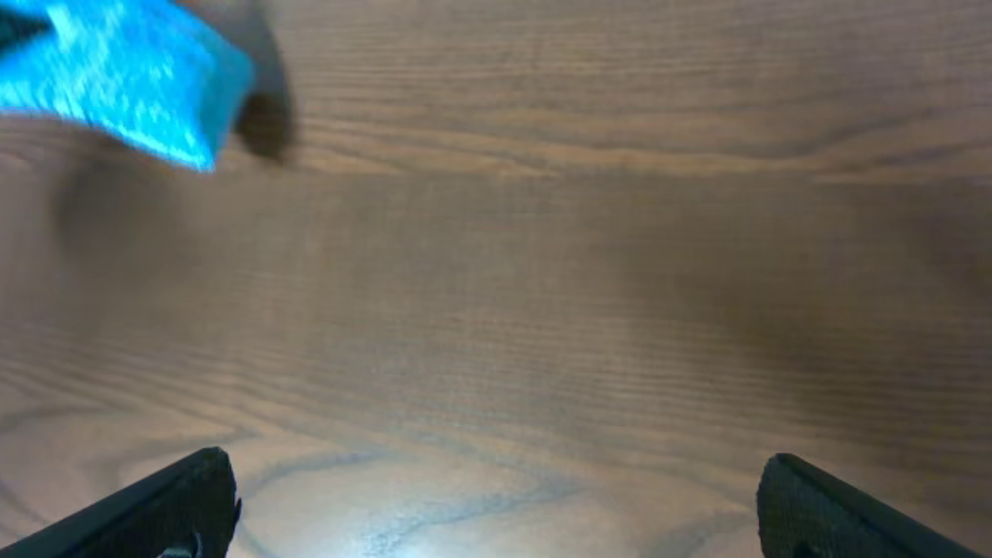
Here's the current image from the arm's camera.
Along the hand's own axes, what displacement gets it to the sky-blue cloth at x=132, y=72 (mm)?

208 millimetres to the left, 61 millimetres up and 260 millimetres forward

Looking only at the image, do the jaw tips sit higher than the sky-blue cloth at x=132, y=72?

no

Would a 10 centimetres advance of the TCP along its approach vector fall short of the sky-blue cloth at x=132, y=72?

yes

